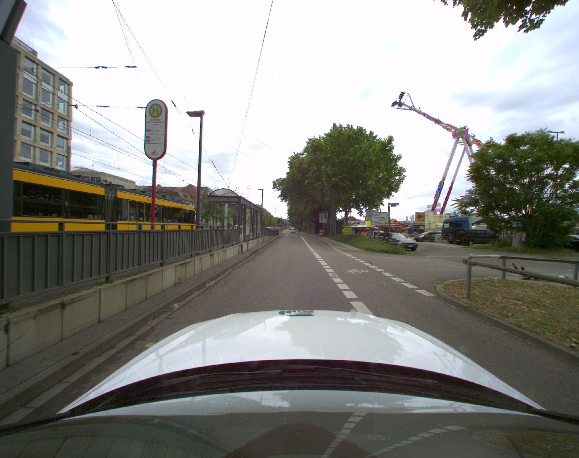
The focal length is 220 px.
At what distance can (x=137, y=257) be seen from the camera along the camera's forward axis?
162 inches

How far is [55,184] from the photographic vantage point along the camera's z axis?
387 inches

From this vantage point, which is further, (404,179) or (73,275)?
(404,179)

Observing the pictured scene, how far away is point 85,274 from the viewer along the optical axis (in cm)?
310

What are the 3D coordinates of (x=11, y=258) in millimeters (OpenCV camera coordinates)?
(-2978, 321, 2288)

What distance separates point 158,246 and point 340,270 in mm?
5675

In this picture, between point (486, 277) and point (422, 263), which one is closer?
point (486, 277)

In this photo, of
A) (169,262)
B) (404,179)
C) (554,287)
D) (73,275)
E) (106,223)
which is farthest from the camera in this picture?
(404,179)

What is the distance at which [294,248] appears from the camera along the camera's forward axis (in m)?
16.0

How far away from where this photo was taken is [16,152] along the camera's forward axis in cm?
237

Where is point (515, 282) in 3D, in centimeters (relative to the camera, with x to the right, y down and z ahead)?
(632, 155, 618)

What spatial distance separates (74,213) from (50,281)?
11.1 m

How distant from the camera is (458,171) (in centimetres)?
7209

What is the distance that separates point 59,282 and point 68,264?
0.23 m

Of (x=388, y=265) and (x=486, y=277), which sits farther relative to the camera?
(x=388, y=265)

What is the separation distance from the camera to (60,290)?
288 centimetres

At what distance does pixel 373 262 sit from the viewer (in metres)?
9.78

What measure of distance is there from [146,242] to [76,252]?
1425 millimetres

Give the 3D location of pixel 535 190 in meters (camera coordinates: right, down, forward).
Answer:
(20.74, -3.16, 18.54)

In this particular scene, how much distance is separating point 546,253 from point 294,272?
2108 centimetres

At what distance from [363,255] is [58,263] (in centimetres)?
1181

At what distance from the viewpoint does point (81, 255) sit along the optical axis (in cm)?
305

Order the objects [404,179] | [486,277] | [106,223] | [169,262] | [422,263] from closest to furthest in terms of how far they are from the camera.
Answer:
[106,223] < [169,262] < [486,277] < [422,263] < [404,179]
